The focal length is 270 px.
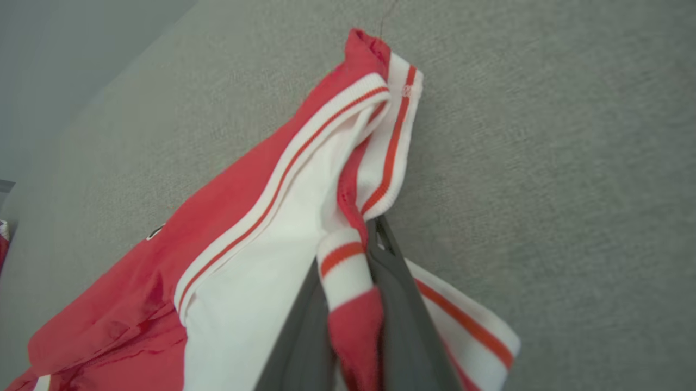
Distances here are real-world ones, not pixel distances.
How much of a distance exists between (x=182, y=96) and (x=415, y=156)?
189 millimetres

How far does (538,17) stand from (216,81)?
0.198 metres

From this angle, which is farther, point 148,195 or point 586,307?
point 148,195

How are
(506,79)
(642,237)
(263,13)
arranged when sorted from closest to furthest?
(642,237) → (506,79) → (263,13)

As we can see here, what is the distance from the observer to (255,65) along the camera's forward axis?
0.590 ft

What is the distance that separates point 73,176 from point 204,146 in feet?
0.699

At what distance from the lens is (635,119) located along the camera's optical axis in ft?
0.324

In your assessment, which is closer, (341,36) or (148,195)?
(341,36)

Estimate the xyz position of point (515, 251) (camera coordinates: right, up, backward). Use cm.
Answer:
(7.0, -2.4, -11.0)

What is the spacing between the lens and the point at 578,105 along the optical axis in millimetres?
107

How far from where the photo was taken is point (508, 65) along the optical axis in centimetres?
12.0

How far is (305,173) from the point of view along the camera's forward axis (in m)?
0.113

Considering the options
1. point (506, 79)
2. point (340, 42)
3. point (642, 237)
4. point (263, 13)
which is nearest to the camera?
point (642, 237)

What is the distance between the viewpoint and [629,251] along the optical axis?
0.095 metres

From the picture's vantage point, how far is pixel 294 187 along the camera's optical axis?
4.62 inches

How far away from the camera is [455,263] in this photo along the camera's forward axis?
117mm

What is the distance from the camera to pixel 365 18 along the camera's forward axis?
15.2 cm

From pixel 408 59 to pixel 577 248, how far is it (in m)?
0.115

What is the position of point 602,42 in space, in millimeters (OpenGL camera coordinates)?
(109, 65, -106)

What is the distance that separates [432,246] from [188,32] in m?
0.260

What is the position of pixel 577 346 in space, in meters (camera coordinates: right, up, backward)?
(0.090, -0.059, -0.098)

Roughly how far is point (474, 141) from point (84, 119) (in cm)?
39.9

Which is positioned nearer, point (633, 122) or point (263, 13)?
point (633, 122)
